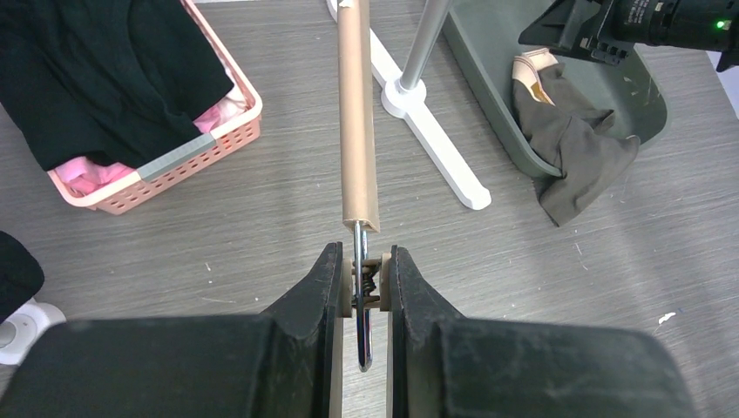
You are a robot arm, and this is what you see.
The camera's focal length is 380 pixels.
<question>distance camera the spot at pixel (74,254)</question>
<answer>41.5 cm</answer>
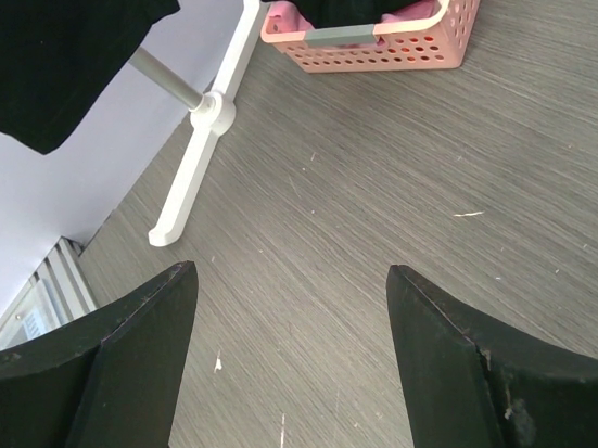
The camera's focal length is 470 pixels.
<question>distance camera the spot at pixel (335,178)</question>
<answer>49.7 cm</answer>
